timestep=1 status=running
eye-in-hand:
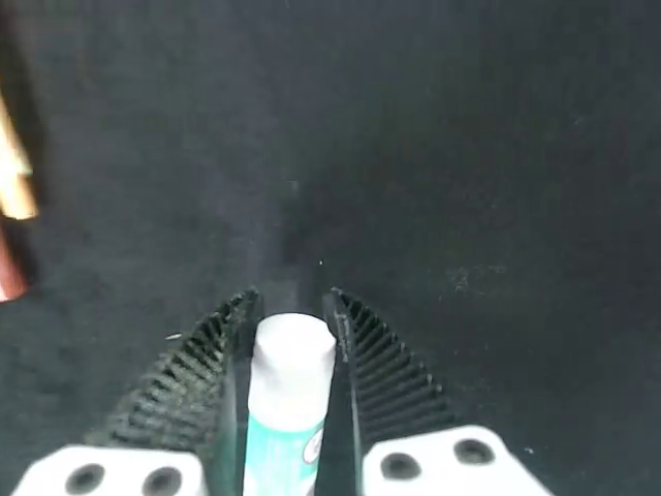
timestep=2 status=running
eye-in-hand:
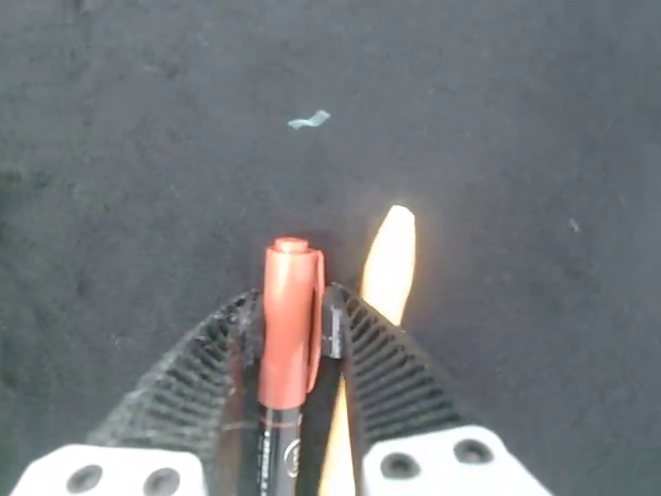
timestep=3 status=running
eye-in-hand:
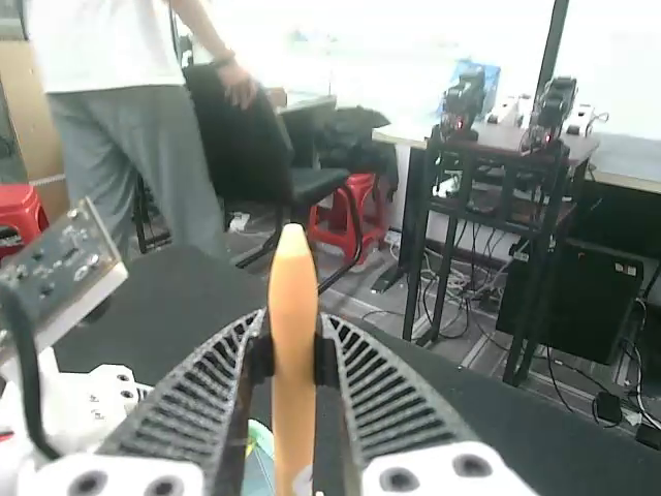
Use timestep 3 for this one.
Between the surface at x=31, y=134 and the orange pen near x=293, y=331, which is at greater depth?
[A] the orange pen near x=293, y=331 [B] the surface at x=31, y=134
[B] the surface at x=31, y=134
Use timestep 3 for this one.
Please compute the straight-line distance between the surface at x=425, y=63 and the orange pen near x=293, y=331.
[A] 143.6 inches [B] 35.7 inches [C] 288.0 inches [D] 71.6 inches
[D] 71.6 inches
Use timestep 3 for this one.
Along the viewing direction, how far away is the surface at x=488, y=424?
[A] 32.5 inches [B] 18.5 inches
[B] 18.5 inches
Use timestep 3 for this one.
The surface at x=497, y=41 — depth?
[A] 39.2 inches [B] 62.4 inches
[B] 62.4 inches
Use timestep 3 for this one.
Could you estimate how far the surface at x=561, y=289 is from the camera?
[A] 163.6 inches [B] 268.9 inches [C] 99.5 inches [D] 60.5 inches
[D] 60.5 inches
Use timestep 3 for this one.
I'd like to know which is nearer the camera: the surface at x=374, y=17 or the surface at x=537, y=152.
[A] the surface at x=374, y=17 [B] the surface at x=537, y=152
[B] the surface at x=537, y=152
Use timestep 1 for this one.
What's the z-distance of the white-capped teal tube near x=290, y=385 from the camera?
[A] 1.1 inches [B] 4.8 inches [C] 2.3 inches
[B] 4.8 inches
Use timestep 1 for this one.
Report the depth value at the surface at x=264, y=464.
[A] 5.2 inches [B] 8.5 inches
[A] 5.2 inches
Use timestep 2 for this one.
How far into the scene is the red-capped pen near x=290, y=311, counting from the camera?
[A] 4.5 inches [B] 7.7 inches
[A] 4.5 inches
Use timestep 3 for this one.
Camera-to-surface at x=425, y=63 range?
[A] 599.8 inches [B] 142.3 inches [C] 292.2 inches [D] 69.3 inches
[D] 69.3 inches
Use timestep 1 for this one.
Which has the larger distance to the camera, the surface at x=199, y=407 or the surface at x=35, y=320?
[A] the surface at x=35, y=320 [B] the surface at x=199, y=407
[A] the surface at x=35, y=320
